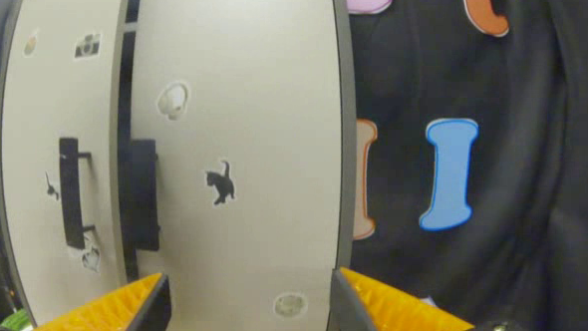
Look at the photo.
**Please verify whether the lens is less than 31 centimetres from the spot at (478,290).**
No

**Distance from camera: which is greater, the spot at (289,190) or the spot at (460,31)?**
The spot at (460,31)

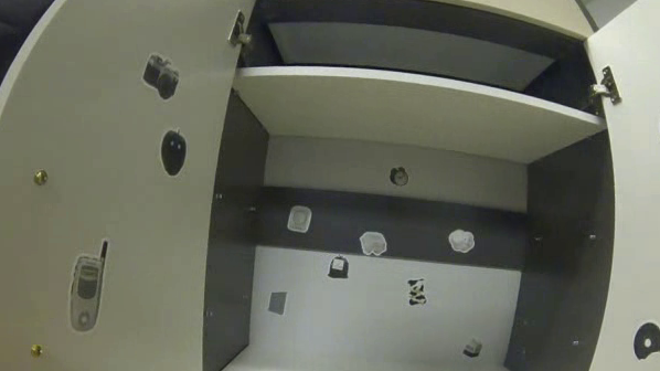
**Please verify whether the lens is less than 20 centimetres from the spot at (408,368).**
No

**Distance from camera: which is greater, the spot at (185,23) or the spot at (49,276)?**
The spot at (185,23)

